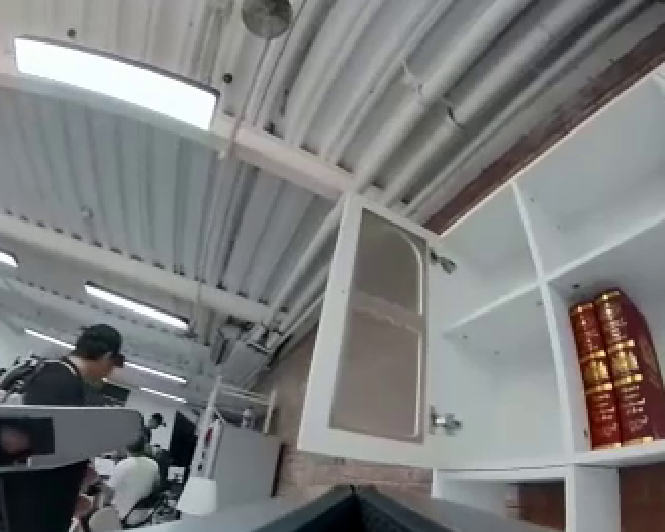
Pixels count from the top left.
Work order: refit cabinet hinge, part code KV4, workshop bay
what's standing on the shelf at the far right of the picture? Red and gold books
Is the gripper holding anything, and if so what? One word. Nothing
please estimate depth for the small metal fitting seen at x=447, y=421 roughly 21.7 inches
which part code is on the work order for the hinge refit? The part code is KV4.
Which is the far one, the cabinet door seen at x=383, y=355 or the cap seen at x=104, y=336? the cap
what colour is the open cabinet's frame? White
